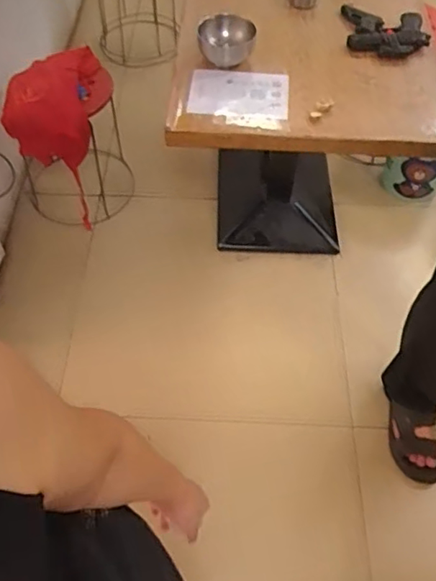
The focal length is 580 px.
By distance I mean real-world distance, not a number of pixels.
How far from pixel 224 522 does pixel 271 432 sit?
0.248m

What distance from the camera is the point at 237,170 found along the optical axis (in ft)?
5.935

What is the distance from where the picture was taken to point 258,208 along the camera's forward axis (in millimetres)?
1831

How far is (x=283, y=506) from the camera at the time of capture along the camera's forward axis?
144.3cm

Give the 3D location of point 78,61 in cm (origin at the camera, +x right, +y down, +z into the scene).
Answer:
(-39.6, -65.1, 158.5)

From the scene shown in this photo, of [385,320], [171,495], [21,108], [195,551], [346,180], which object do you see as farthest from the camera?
[346,180]

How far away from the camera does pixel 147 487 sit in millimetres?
590

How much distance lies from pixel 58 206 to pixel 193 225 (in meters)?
0.451

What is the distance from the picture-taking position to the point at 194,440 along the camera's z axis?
4.981ft

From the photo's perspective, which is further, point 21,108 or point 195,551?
point 21,108

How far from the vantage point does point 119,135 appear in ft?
6.769

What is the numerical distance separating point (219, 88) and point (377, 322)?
87.8 cm

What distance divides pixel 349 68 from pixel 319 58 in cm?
7.3

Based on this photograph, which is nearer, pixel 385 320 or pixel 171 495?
pixel 171 495

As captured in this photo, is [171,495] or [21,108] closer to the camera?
[171,495]

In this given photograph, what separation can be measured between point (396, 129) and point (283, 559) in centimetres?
98.4

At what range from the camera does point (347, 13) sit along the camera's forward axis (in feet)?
4.258

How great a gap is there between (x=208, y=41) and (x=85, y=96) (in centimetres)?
52.4

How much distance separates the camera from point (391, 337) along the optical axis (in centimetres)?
171.0

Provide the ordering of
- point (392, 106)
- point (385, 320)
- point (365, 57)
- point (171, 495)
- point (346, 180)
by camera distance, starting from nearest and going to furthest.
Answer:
point (171, 495) < point (392, 106) < point (365, 57) < point (385, 320) < point (346, 180)

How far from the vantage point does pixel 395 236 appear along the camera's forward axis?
1856mm

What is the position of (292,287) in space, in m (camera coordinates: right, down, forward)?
(0.229, -0.010, 1.795)

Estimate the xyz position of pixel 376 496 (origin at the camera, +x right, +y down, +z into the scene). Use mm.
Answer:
(377, 487, 1435)
